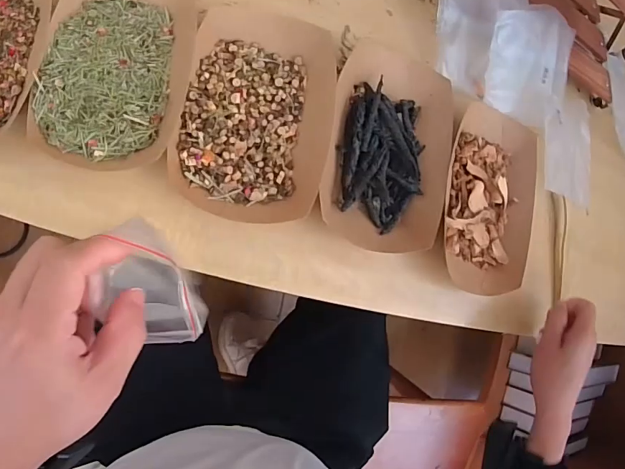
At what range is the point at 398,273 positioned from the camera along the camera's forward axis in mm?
399

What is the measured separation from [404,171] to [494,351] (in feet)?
2.62

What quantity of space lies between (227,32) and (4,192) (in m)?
0.24

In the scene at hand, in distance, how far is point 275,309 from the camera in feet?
3.57

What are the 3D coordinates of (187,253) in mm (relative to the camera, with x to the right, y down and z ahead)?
(-97, 15, 337)

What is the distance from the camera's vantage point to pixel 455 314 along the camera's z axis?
422 mm

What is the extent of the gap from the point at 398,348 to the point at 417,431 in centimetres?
38.5

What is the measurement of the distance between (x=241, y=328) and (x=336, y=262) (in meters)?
0.69

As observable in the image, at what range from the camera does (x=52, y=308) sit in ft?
0.53

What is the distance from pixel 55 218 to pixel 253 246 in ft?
0.53

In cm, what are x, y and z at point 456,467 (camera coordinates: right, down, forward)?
(31.2, 44.2, 74.5)

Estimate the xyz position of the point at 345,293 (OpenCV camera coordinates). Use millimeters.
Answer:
(30, 51, 383)

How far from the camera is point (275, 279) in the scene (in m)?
0.36

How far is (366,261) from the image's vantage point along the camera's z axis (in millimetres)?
387

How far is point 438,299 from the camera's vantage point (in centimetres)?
41.6

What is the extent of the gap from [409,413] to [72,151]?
2.213 ft

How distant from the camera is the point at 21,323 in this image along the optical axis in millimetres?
155

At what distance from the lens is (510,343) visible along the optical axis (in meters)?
1.00
